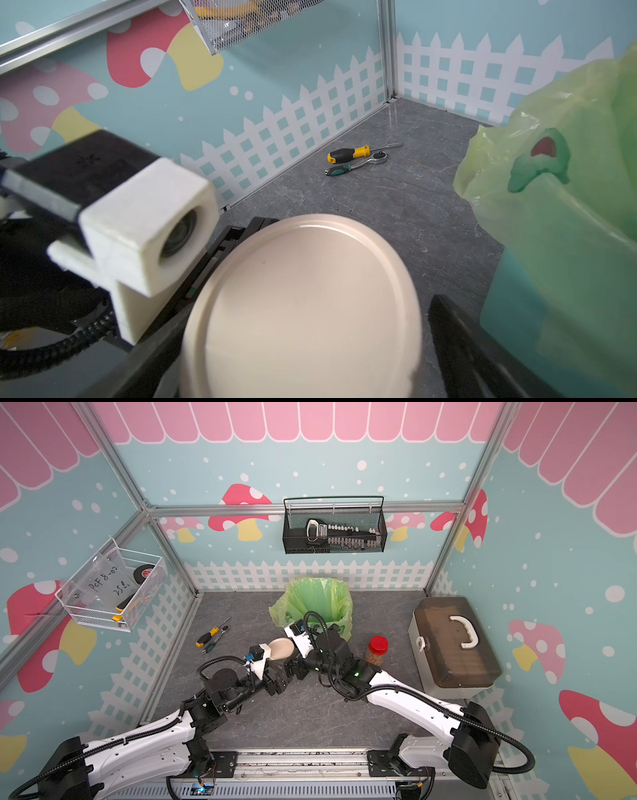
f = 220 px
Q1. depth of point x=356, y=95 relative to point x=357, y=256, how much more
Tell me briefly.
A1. Roughly 25.4 inches.

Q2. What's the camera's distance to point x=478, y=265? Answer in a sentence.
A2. It's about 13.2 inches away.

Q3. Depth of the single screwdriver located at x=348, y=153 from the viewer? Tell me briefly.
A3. 22.4 inches.

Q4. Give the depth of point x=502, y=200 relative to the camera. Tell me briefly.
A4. Roughly 5.6 inches from the viewpoint.

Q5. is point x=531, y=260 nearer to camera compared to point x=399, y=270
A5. no

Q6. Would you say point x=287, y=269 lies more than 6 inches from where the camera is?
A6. no

